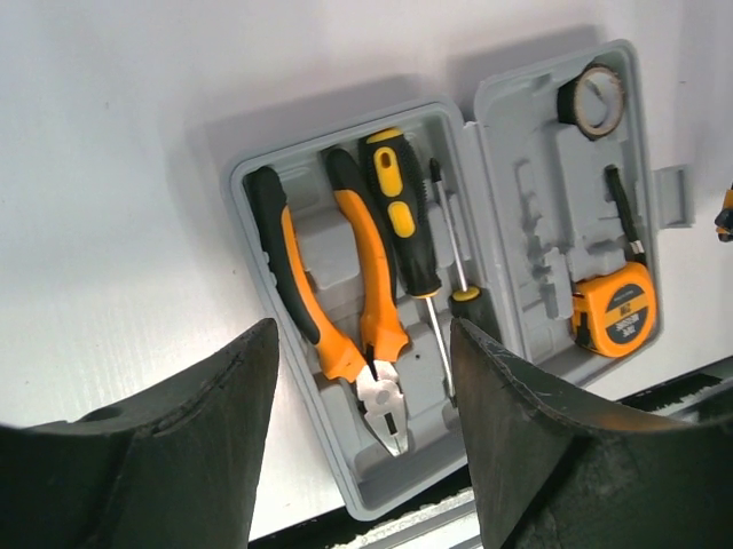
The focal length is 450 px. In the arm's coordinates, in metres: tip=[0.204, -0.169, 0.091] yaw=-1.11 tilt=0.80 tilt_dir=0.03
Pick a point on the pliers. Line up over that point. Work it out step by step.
Pliers: at (370, 371)
Spot straight below the gripper: (313, 297)
Gap right in the picture ≈ 0.030 m
Gap up in the picture ≈ -0.042 m
Picture right, in the arm's axes = (cos(yaw), sin(yaw)) = (cos(-1.11), sin(-1.11)) = (0.445, -0.896)
Picture up, in the arm's axes = (-sin(yaw), cos(yaw)) = (0.896, 0.445)
Move = gap right × picture right + gap up × picture up = 0.030 × (0.445, -0.896) + (-0.042) × (0.896, 0.445) = (-0.024, -0.046) m
Goal = tip + move = (0.204, -0.169) + (-0.024, -0.046) = (0.180, -0.215) m
Length of the move = √((-0.024)² + (-0.046)²) = 0.052 m
Lined up before moving (within 0.02 m)? 0.052 ≥ 0.02, so no
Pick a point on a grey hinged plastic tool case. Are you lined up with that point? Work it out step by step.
Grey hinged plastic tool case: at (535, 214)
Spot straight below the gripper: (313, 297)
Gap right in the picture ≈ 0.142 m
Gap up in the picture ≈ 0.034 m
Picture right, in the arm's axes = (cos(yaw), sin(yaw)) = (cos(-1.11), sin(-1.11)) = (0.445, -0.896)
Picture up, in the arm's axes = (-sin(yaw), cos(yaw)) = (0.896, 0.445)
Move = gap right × picture right + gap up × picture up = 0.142 × (0.445, -0.896) + 0.034 × (0.896, 0.445) = (0.094, -0.112) m
Goal = tip + move = (0.204, -0.169) + (0.094, -0.112) = (0.298, -0.281) m
Length of the move = √(0.094² + (-0.112)²) = 0.146 m
Lined up (within 0.02 m)? 0.146 ≥ 0.02, so no
